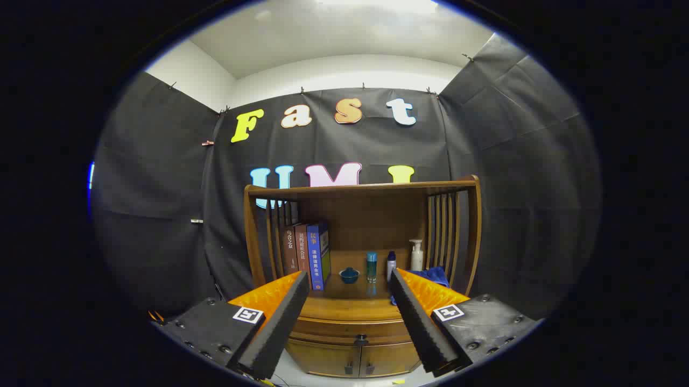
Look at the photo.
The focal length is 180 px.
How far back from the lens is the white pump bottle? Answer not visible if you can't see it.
~22.8 inches
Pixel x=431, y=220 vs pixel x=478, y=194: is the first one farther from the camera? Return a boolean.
true
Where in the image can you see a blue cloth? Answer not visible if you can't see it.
x=433, y=276
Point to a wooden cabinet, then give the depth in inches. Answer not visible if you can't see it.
x=361, y=236, 27.3 inches
